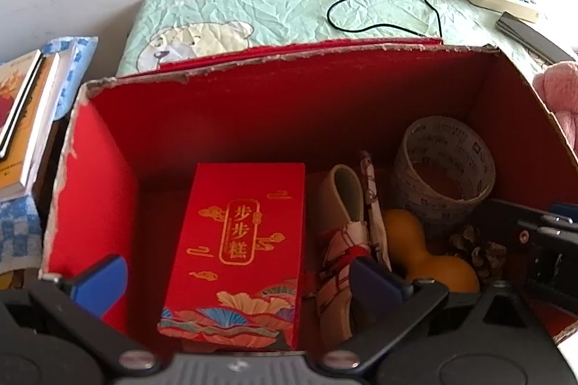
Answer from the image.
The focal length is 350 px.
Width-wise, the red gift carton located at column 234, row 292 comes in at 7.8 cm.
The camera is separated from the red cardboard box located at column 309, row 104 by 22.2 cm.
